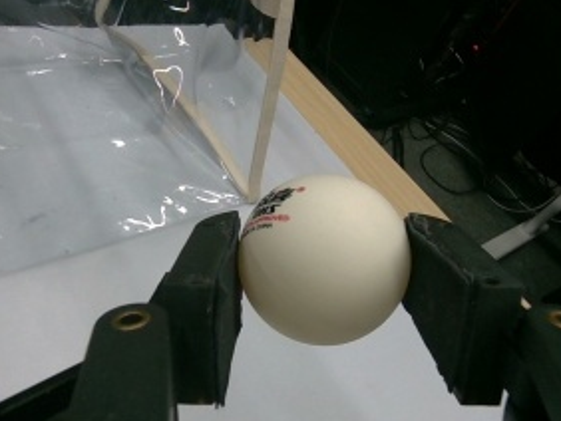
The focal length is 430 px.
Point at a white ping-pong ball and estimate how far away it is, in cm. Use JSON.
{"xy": [325, 257], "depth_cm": 8.5}
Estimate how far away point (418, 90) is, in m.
1.74
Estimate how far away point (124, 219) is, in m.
0.31
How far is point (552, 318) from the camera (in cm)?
6.7
